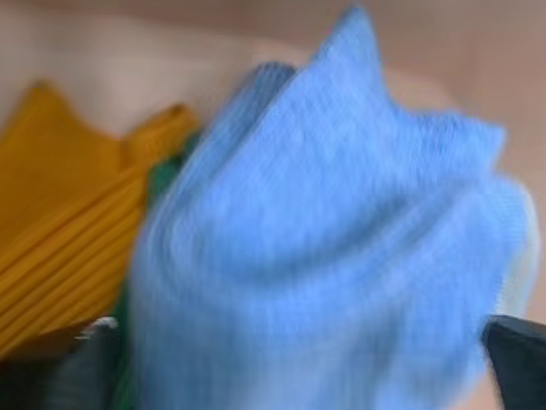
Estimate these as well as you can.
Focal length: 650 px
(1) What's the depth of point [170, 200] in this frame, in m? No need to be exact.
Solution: approx. 0.11 meters
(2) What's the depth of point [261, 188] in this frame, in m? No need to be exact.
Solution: approx. 0.11 meters
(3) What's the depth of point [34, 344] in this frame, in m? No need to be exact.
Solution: approx. 0.08 meters
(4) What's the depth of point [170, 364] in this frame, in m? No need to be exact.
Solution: approx. 0.10 meters
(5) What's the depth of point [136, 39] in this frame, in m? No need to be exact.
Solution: approx. 0.17 meters
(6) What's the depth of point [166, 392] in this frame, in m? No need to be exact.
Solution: approx. 0.10 meters
